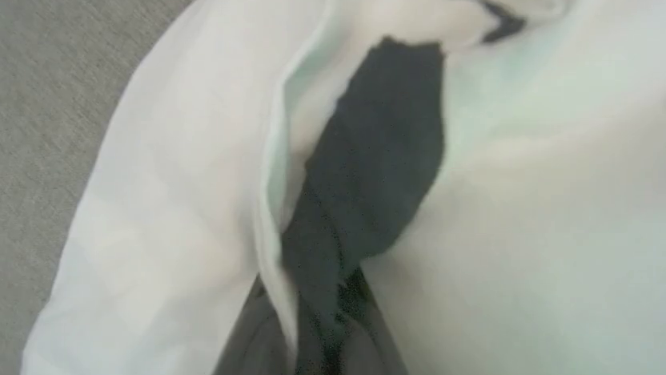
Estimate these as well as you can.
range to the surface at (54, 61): 0.122 m
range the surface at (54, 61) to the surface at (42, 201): 0.048 m
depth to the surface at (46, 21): 0.122 m
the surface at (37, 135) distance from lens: 0.125 m
